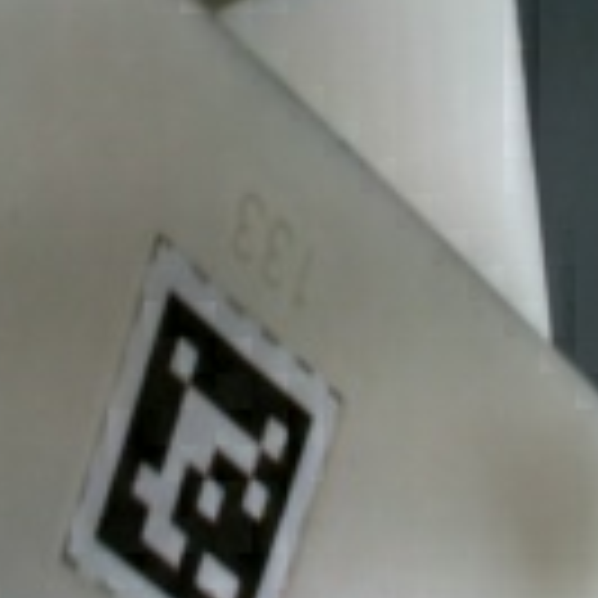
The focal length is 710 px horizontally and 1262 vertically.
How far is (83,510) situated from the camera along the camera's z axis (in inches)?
3.44

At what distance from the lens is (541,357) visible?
9.3 cm

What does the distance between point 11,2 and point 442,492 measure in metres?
0.06

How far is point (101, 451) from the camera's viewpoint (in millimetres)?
87

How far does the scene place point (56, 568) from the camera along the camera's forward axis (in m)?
0.09

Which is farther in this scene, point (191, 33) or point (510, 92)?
point (510, 92)

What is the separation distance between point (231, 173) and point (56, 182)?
0.02 meters

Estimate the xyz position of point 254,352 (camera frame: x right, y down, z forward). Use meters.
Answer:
(-0.006, 0.004, 0.087)

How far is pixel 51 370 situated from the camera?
85mm

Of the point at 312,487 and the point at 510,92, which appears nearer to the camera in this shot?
the point at 312,487

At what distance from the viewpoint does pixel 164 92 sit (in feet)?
0.27

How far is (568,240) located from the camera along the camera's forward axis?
27.2cm

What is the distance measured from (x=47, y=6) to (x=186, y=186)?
0.062ft

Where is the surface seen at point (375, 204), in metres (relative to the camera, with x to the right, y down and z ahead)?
(0.009, -0.007, 0.087)

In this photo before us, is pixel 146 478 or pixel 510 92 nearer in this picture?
pixel 146 478

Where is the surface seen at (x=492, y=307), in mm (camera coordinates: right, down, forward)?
(25, 1, 91)

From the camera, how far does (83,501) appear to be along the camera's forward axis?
0.09 meters

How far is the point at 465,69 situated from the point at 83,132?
0.06 metres

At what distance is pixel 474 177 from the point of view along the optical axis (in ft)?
0.39
